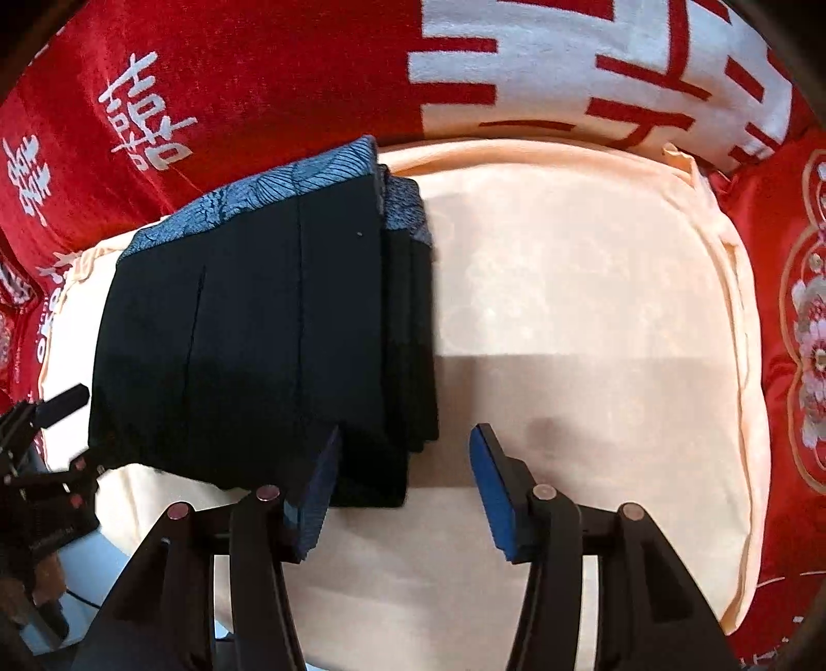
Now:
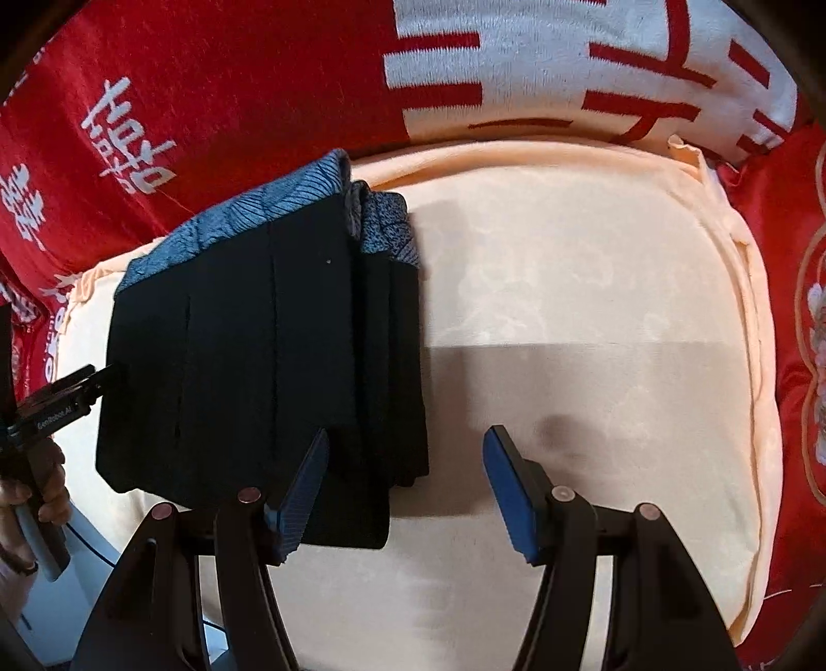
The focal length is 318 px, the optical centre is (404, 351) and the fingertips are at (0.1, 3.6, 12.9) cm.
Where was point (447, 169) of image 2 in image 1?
[458, 162]
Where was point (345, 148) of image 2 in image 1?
[373, 135]
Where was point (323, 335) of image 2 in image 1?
[350, 299]
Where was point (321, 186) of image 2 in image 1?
[355, 165]
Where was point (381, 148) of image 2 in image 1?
[397, 139]
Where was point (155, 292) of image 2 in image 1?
[167, 261]
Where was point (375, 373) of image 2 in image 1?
[394, 336]
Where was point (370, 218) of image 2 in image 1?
[392, 198]
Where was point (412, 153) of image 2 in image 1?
[425, 145]
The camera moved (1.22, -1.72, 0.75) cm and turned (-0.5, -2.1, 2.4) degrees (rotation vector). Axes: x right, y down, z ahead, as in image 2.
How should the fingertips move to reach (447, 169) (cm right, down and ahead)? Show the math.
Same point in image 1: (458, 162)
Lens distortion: too large to triangulate
Estimated depth ~ 20.3 cm
Right of the camera ~ 3.1 cm
Down from the camera ~ -13.2 cm
Offset = (right, down, depth) - fingertips = (3.1, -13.2, 20.3) - (0.1, 3.6, 12.9) = (3.0, -16.8, 7.4) cm
Between the fingers? no
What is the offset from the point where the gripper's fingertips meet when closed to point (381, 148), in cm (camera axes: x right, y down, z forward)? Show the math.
Same point in image 1: (397, 139)
Lens distortion: large, but it mostly cancels out here
Corrected for the turn = (397, 139) rotated by (0.5, 2.1, -2.4) degrees = (400, 135)
Shift in x = 400 - 381 = 19 px
Pixels from centre = 400 - 404 = -4 px
Depth = (focal length * move right - pixels from centre * move ahead) / shift = (318 * 1.22 - (-4) * 0.75) / 19 = (387.96 - (-3)) / 19 = 390.96 / 19 = 20.6 cm
Right of the camera ~ -1.8 cm
Down from the camera ~ -15.4 cm
Offset = (right, down, depth) - fingertips = (-1.8, -15.4, 20.6) - (0.1, 3.6, 12.9) = (-1.9, -19.0, 7.7) cm
Between the fingers? no
